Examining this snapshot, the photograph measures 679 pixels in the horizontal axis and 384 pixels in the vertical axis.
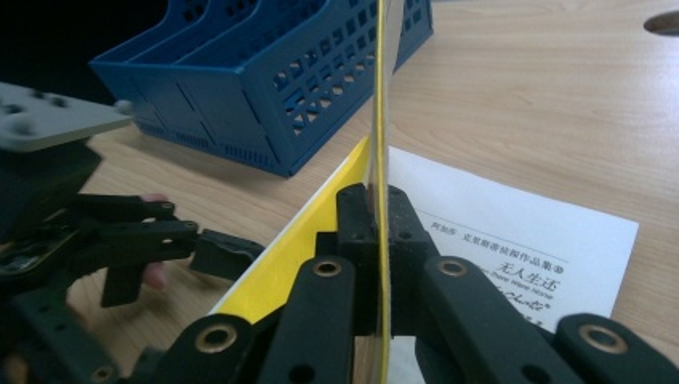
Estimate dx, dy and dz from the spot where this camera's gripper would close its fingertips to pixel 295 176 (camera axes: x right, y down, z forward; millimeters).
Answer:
(-42, -18, 155)

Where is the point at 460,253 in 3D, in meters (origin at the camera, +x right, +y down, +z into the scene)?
(0.063, 0.032, 0.180)

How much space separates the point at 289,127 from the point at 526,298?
0.596 ft

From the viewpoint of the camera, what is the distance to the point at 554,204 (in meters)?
0.186

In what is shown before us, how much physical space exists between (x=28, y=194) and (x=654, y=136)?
29.9 centimetres

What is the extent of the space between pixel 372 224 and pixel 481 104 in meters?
0.221

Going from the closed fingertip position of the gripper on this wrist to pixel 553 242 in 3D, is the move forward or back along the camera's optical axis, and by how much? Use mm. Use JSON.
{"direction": "forward", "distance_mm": 58}

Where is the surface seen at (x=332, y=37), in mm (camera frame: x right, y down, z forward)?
(-5, -118, 265)

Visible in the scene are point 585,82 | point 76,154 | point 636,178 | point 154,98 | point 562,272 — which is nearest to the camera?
point 76,154

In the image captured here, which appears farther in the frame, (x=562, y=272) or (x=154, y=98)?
(x=154, y=98)

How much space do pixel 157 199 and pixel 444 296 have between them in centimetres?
19.3

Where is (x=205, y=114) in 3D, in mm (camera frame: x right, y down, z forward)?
(-105, -61, 275)

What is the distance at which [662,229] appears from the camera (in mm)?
161

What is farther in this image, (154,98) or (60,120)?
(154,98)

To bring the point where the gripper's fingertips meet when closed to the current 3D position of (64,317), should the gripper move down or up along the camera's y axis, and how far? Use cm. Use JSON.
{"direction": "down", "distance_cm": 3.4}

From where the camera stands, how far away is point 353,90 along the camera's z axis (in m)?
0.301

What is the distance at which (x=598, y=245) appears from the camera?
16.3 cm

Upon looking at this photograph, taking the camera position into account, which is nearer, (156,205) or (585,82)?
(156,205)

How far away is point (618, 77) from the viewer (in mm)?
247

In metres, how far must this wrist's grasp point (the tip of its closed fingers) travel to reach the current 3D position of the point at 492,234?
0.103

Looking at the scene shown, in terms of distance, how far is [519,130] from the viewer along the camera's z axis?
0.772 ft

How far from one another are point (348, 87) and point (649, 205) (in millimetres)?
214

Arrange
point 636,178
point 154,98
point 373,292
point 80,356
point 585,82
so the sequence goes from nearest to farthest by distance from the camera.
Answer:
point 373,292
point 80,356
point 636,178
point 585,82
point 154,98

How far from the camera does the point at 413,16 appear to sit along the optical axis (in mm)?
345

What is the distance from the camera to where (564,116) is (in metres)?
0.233

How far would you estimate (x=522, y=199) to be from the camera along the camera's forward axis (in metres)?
0.194
